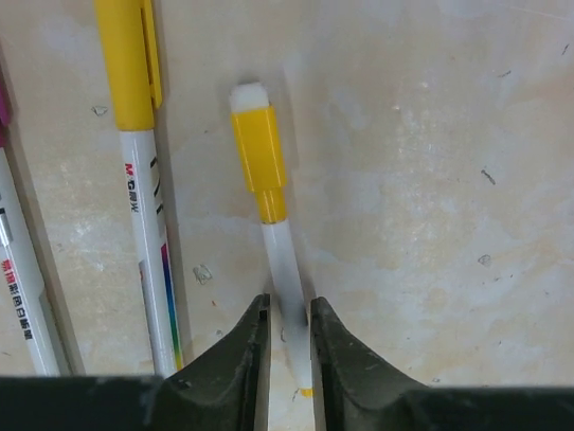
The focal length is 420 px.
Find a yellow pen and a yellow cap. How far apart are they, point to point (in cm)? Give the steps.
Yellow pen: at (255, 127), depth: about 12.0 cm
Yellow cap: at (126, 20), depth: about 11.0 cm
Offset across the image: about 4.3 cm
Depth offset = 12.0 - 11.0 = 1.0 cm
Distance = sqrt(offset across the image^2 + depth offset^2) = sqrt(4.3^2 + 1.0^2) = 4.4 cm
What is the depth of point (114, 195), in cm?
13.6
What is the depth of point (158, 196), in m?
0.13
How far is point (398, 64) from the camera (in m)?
0.13
